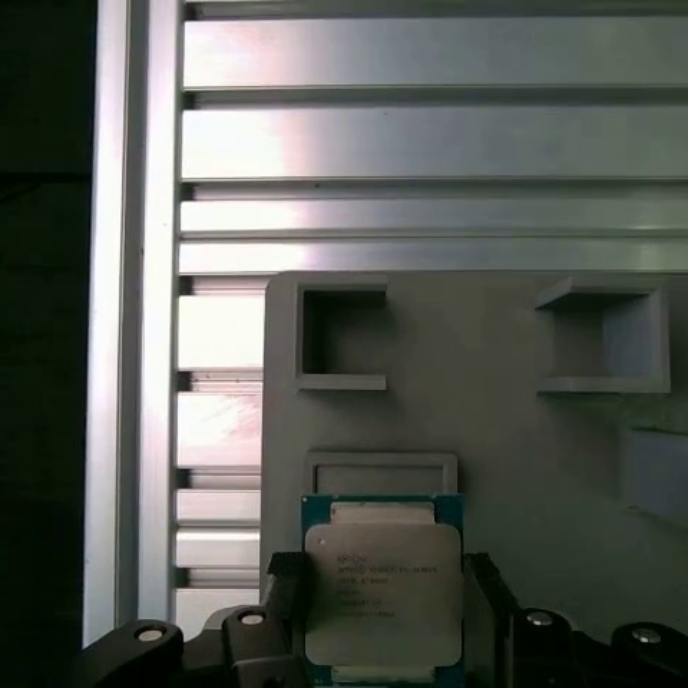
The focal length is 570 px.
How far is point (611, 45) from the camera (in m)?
0.239
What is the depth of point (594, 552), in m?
0.221
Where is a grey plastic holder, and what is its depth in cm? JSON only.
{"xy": [611, 333], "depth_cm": 21.8}
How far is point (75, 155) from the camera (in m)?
1.097
